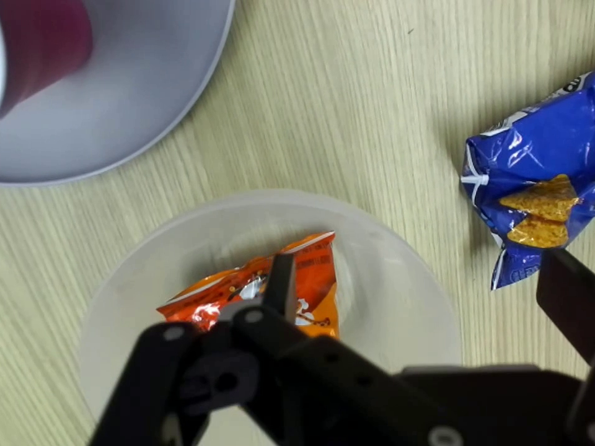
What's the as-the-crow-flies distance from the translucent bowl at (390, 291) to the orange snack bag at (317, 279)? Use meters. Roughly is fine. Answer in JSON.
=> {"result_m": 0.06}
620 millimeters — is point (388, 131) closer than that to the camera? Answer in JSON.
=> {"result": true}
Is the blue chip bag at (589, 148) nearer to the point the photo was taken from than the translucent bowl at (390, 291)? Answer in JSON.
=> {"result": true}
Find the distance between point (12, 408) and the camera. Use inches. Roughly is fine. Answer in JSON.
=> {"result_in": 14}
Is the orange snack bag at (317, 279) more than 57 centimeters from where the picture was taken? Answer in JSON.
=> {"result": false}
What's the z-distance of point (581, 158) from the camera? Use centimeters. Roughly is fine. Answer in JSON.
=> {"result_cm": 25}
